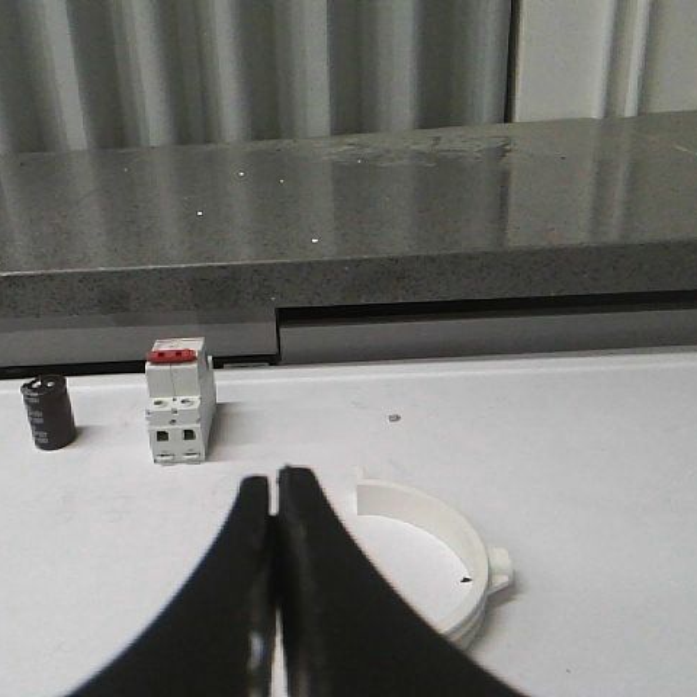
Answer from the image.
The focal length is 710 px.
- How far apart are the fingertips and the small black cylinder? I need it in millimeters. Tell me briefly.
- It's 405 millimetres.
